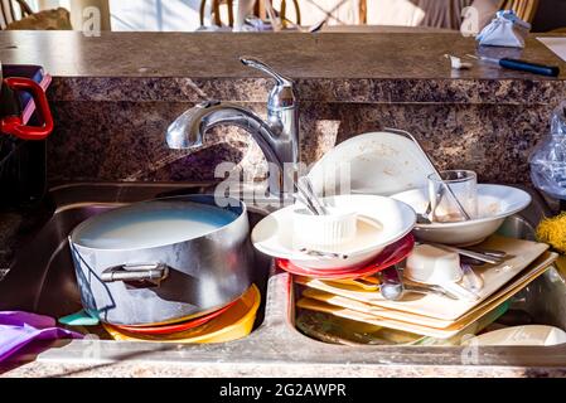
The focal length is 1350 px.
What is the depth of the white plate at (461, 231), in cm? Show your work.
Opposite edges: (410, 205), (531, 196)
Real size ≈ 17.8 cm
Size in the image = sqrt((531 - 410)^2 + (205 - 196)^2) = 121 px
Distance from the camera = focal length * real size / size in the image = 1350 * 17.8 / 121 = 198.6 cm
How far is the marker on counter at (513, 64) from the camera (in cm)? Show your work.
Opposite edges: (466, 55), (559, 72)
Real size ≈ 14.9 cm
Size in the image = sqrt((559 - 466)^2 + (72 - 55)^2) = 95 px
Distance from the camera = focal length * real size / size in the image = 1350 * 14.9 / 95 = 211.7 cm
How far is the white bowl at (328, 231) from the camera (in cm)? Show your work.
Opposite edges: (292, 229), (356, 229)
Real size ≈ 8.9 cm
Size in the image = 356 - 292 = 64 px
Distance from the camera = focal length * real size / size in the image = 1350 * 8.9 / 64 = 187.7 cm
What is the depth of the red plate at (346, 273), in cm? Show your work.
Opposite edges: (278, 267), (415, 241)
Real size ≈ 19.3 cm
Size in the image = sqrt((415 - 278)^2 + (267 - 241)^2) = 139 px
Distance from the camera = focal length * real size / size in the image = 1350 * 19.3 / 139 = 187.4 cm
